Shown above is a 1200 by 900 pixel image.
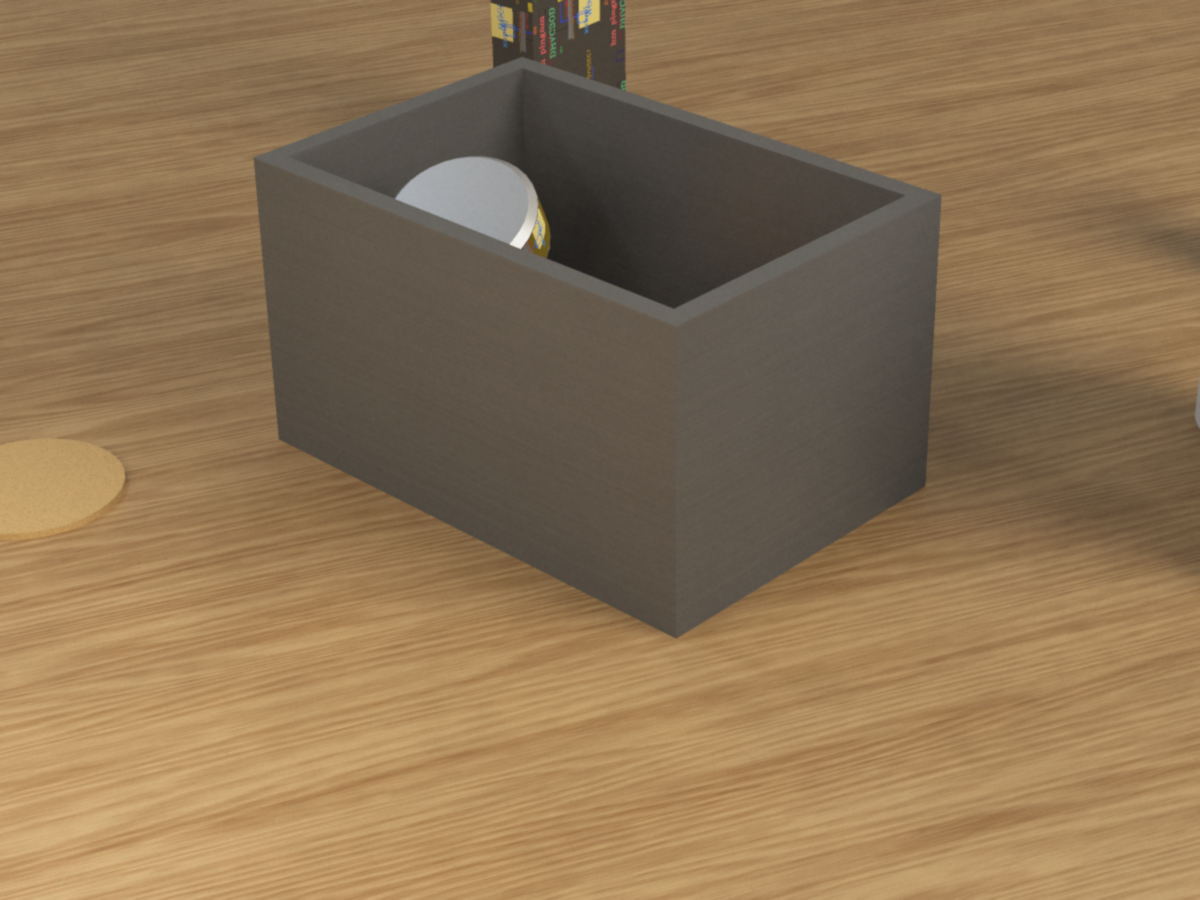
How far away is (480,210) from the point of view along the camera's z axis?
1303mm

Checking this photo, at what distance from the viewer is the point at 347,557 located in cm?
129.0

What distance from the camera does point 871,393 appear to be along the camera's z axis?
127.4 centimetres

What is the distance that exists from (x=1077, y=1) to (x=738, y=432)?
948 millimetres

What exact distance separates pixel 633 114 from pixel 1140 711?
1.450 ft

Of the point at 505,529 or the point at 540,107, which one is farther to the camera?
the point at 540,107

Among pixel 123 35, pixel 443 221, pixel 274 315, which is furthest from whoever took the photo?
pixel 123 35

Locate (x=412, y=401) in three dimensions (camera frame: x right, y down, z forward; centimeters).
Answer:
(-9.7, -2.5, 129.9)

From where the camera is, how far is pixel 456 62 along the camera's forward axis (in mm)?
1920

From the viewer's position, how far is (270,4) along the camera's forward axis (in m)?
2.044

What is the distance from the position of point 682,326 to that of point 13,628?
371mm

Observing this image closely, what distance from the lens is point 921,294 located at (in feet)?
4.193

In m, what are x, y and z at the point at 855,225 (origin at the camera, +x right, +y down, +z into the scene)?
(0.126, -0.110, 1.230)

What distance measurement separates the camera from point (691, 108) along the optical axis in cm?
182.9

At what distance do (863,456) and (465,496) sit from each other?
0.207 m

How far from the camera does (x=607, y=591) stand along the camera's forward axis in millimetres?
1243

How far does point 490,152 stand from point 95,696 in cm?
41.8

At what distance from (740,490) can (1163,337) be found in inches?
15.56

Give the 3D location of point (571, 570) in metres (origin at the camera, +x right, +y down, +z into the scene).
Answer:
(-0.014, 0.061, 1.257)

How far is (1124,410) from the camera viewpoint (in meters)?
1.415

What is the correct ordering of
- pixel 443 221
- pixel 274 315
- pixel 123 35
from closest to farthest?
pixel 443 221
pixel 274 315
pixel 123 35

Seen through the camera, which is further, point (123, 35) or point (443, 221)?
point (123, 35)
